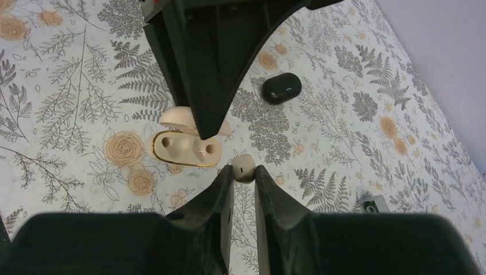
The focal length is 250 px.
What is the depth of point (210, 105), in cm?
15.8
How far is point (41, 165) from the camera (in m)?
0.238
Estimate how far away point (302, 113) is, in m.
0.377
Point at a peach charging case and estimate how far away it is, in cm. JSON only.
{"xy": [179, 148], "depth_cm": 17.4}
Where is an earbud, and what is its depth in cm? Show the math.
Location: (242, 162)
Endpoints: (242, 155), (246, 182)
Size in pixels = sqrt((246 - 242)^2 + (182 - 155)^2) = 27 px
Real size ≈ 1.6 cm
Distance from the camera = focal length * real size / size in pixels = 250 * 1.6 / 27 = 14.8 cm
